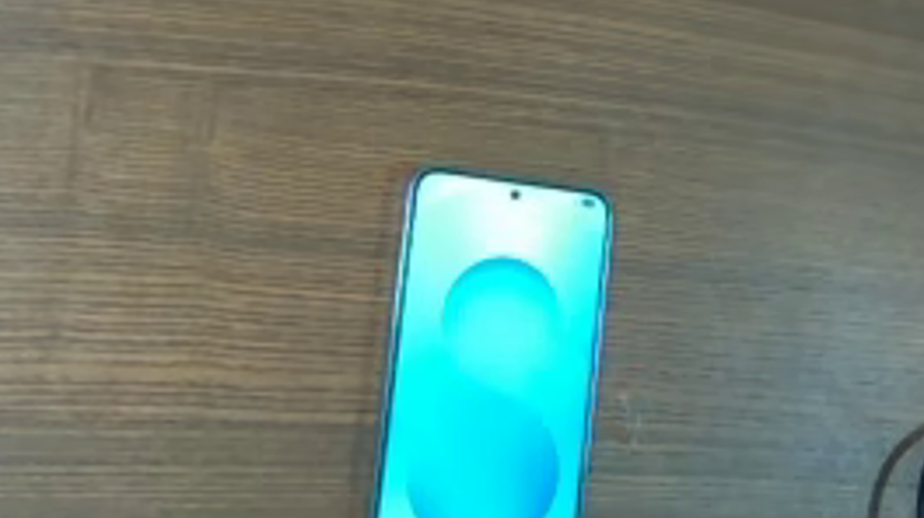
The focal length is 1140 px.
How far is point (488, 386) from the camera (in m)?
0.367
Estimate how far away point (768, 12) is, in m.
0.422
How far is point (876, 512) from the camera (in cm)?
42.3
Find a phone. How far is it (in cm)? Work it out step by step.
Pixel: (505, 246)
Edge pixels: (386, 397), (591, 421)
Apparent span = √((591 - 386)² + (421 - 397)²) = 206 px
True span ≈ 6.9 cm
Depth = focal length × true span / apparent span = 1140 × 6.9 / 206 = 38.2 cm
